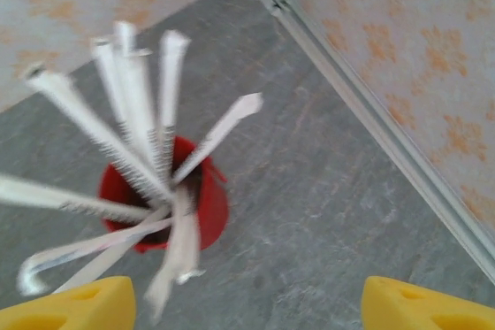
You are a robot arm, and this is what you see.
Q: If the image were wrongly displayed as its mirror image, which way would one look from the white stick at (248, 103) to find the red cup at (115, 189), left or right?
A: right
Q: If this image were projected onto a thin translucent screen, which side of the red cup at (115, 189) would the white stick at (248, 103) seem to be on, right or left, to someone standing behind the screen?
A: left
